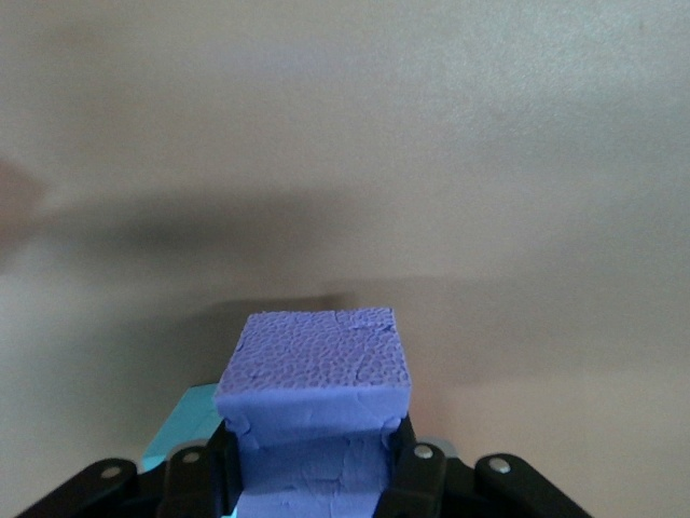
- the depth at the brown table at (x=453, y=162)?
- It's roughly 0.208 m from the lens.
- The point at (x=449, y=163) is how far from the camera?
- Its depth is about 0.208 m.
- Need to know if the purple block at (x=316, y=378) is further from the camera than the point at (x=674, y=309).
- no
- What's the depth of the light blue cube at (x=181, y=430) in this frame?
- Its depth is about 0.206 m.
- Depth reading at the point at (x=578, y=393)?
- 0.240 m from the camera.
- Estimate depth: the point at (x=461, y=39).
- I'd say 0.192 m.
